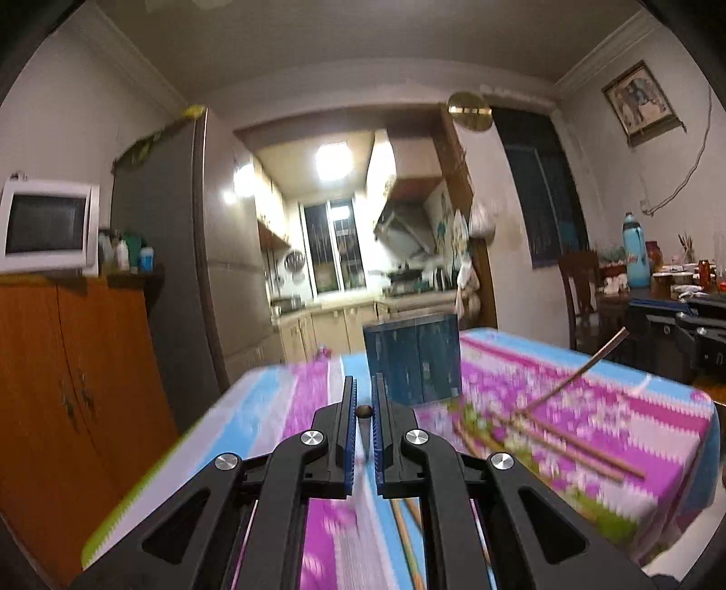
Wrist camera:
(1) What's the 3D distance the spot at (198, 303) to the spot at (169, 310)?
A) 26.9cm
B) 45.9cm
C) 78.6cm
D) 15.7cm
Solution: D)
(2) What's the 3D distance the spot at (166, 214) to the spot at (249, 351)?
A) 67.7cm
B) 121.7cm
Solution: A)
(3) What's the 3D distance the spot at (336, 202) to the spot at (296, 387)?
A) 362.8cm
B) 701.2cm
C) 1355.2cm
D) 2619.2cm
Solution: A)
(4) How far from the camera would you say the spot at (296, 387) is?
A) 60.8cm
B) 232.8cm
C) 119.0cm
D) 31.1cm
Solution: A)
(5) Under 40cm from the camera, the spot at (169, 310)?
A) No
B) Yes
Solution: A)
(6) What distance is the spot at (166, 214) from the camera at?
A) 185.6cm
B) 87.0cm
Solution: B)
